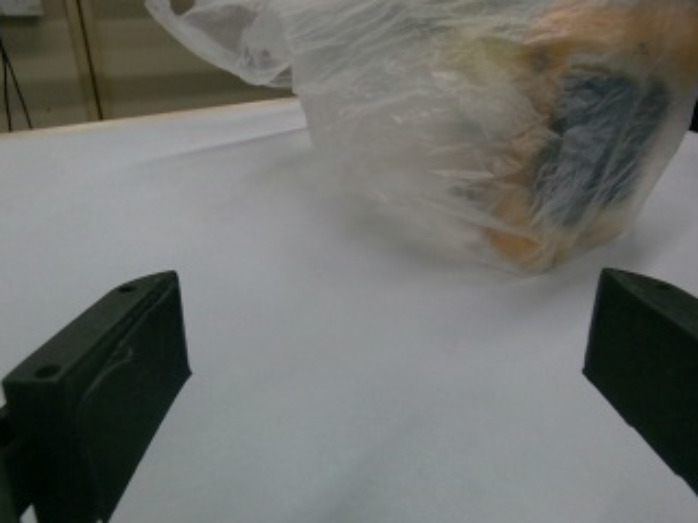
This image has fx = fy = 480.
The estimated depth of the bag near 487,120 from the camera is 21.6 cm.
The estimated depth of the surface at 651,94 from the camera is 24.2 cm.
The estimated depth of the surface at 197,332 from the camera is 21.8 cm.
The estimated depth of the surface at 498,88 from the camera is 21.3 cm.
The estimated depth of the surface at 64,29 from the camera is 127.9 cm.
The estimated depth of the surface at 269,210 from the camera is 31.6 cm.
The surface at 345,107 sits 24.2 cm from the camera.
